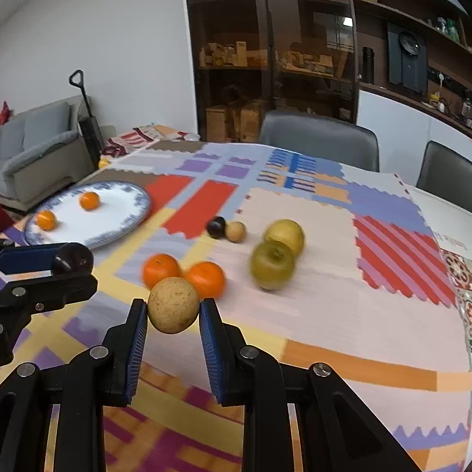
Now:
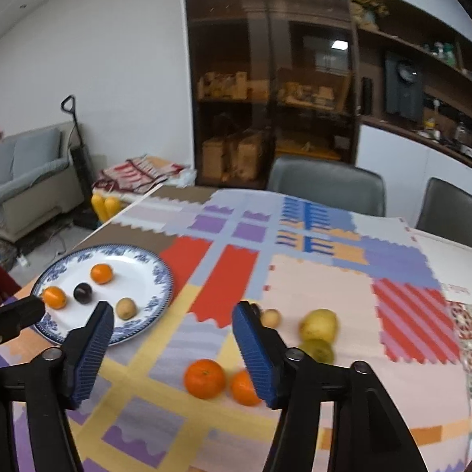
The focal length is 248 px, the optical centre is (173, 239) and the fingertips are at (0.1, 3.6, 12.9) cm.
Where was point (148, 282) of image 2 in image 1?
[129, 205]
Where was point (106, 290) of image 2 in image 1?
[91, 214]
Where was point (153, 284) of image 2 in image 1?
[133, 206]
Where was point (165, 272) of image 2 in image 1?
[145, 198]
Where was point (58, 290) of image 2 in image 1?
[49, 213]
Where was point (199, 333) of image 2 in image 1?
[167, 242]
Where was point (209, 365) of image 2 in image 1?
[164, 257]
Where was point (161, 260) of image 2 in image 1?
[144, 190]
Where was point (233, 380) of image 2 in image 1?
[188, 273]
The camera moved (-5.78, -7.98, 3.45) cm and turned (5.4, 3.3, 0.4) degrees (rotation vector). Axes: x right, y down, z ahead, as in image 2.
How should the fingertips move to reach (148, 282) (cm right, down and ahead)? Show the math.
Same point in image 1: (129, 205)
Lens distortion: small
Without the rotation = (129, 205) rotated by (-5.4, -3.3, -0.4) degrees = (114, 229)
Parallax in y = 229 − 282 = -53 px
Pixels from centre = 229 − 239 = -10 px
Depth = (focal length × move down − pixels from centre × move ahead) / parallax = (248 × (-7.98) − (-10) × 3.45) / (-53) = (-1979.04 − (-34.5)) / (-53) = -1944.54 / (-53) = 36.7 cm
Right of the camera = (x − centre x) × depth / focal length = (148 − 173) × 36.7 / 248 = -3.7 cm
Down from the camera = (y − centre y) × depth / focal length = (282 − 239) × 36.7 / 248 = 6.4 cm
Offset = (right, down, depth) − fingertips = (-3.7, 6.4, 36.7) − (0.1, 3.6, 12.9) = (-3.8, 2.8, 23.8) cm
Between the fingers? no
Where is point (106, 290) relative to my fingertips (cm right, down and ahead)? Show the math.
Same point in image 1: (91, 214)
Lens distortion: too large to triangulate
Depth by eye ≈ 35.3 cm
Right of the camera ≈ -10.0 cm
Down from the camera ≈ 7.6 cm
Offset = (right, down, depth) − fingertips = (-10.0, 7.6, 35.3) − (0.1, 3.6, 12.9) = (-10.1, 4.0, 22.4) cm
Between the fingers? no
